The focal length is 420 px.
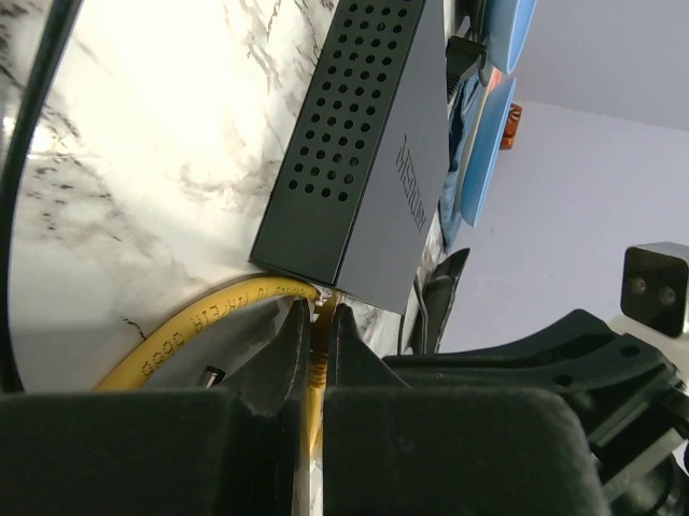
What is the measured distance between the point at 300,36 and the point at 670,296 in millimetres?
206

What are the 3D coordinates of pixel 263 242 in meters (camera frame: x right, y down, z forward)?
(-0.023, -0.006, 0.114)

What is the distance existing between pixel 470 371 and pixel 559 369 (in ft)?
0.126

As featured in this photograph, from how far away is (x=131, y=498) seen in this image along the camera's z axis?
1.13 inches

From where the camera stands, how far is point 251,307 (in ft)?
0.389

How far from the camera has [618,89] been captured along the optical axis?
2.205ft

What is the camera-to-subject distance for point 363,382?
0.080m

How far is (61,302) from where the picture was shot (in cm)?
6.5

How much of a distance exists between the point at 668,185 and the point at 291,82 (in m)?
0.835

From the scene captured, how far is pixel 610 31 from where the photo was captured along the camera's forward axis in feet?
1.859

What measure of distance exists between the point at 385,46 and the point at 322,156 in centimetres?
3.5

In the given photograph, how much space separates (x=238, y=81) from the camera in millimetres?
90

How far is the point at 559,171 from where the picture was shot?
2.510ft

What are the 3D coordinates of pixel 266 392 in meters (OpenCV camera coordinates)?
(-0.014, 0.023, 0.074)

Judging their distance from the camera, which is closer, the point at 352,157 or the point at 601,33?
the point at 352,157

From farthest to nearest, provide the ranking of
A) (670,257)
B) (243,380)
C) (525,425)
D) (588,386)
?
(670,257) → (588,386) → (243,380) → (525,425)

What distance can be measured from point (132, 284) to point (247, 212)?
37 millimetres

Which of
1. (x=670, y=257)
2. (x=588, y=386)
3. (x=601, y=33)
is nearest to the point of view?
(x=588, y=386)

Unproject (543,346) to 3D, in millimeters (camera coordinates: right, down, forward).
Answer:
(96, 41, 205)

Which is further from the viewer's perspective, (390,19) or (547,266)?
(547,266)

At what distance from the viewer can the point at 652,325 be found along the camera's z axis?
0.213m

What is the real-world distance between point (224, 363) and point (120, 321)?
0.131 ft

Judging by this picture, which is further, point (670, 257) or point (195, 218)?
point (670, 257)
